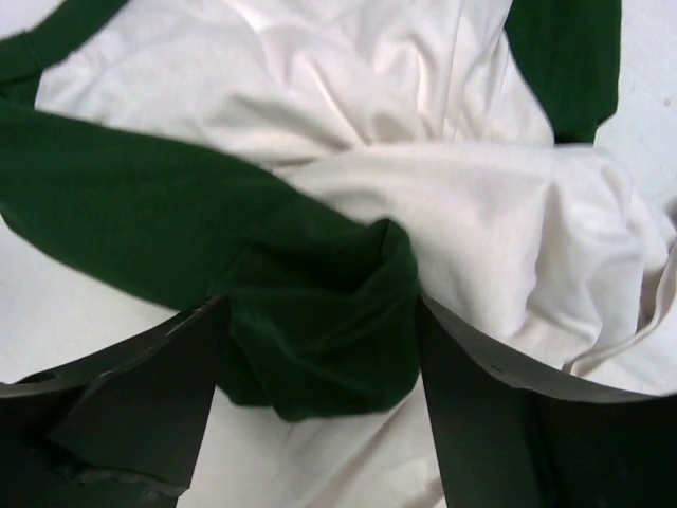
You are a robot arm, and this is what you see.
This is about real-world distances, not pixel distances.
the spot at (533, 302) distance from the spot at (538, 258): 49 mm
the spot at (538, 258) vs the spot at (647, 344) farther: the spot at (647, 344)
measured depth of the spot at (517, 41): 208 mm
